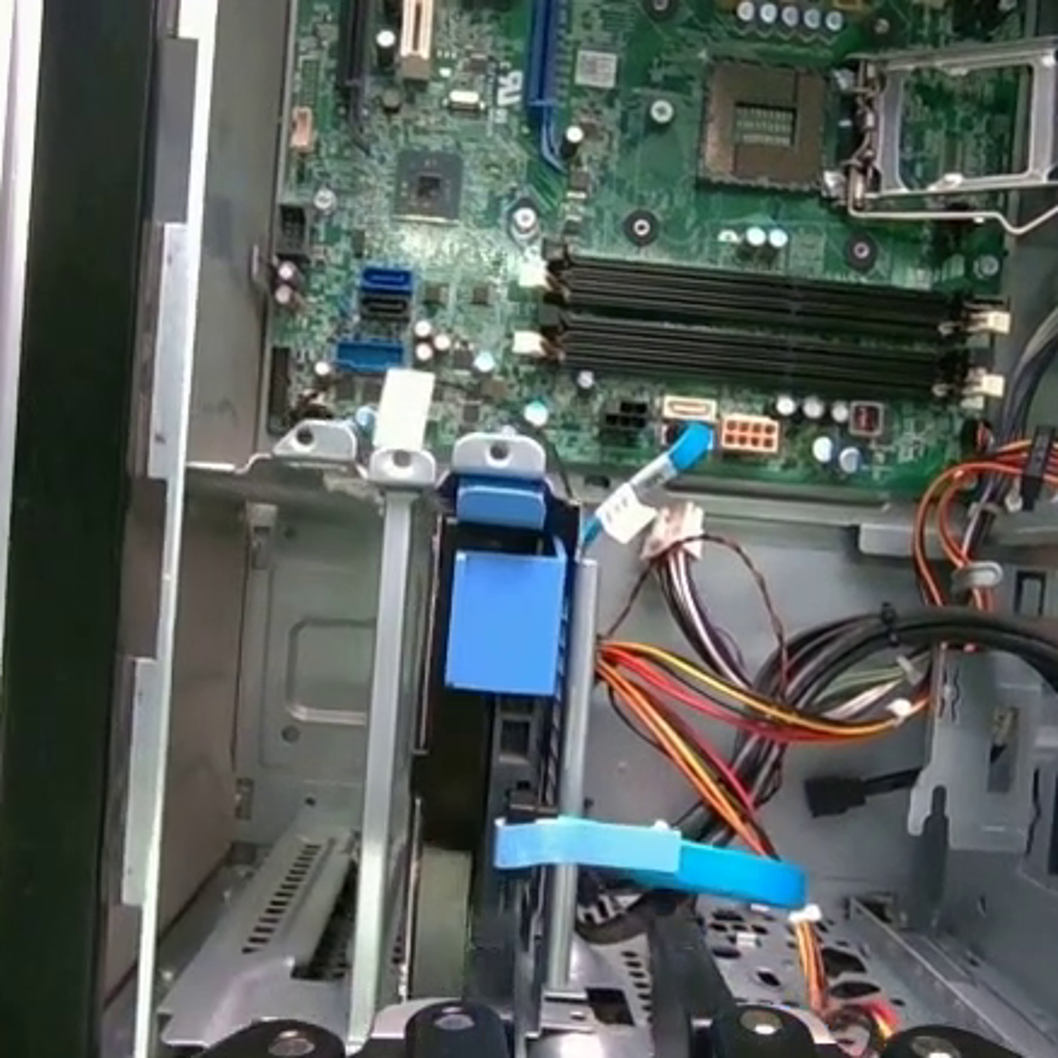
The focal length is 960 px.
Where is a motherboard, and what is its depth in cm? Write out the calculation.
Location: (564, 206)
Opposite edges: (278, 218), (1002, 250)
Apparent span = √((1002 - 278)² + (250 - 218)²) = 725 px
True span ≈ 24.3 cm
Distance from the camera = focal length × true span / apparent span = 960 × 24.3 / 725 = 32.2 cm
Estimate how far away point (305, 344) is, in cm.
31.5
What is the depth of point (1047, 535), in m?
0.28
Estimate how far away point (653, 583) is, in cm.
33.2
